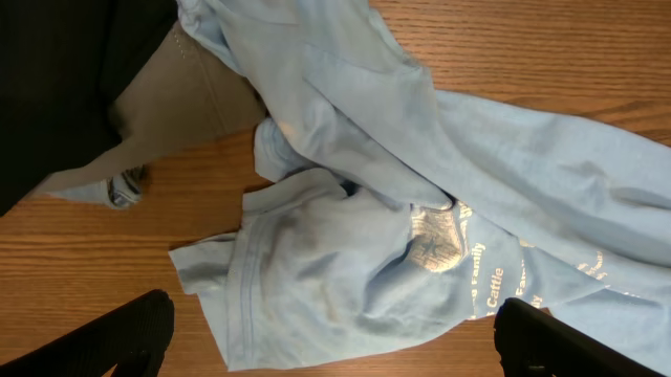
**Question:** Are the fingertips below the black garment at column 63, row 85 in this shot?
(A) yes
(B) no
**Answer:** (A)

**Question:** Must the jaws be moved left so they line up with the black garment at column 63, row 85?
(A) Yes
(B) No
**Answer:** (A)

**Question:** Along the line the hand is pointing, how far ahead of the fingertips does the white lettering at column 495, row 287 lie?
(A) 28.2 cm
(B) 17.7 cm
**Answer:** (B)

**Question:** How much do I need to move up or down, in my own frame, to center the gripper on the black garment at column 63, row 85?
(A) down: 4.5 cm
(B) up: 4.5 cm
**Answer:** (B)

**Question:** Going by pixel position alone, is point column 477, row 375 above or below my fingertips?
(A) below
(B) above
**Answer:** (A)

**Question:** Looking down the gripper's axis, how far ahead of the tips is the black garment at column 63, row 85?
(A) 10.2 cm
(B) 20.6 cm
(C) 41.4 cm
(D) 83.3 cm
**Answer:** (A)

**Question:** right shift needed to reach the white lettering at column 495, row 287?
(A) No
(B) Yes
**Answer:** (B)

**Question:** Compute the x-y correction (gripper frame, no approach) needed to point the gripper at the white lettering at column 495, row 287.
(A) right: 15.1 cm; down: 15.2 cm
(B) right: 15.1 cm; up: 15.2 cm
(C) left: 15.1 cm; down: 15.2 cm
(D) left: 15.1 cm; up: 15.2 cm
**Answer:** (A)

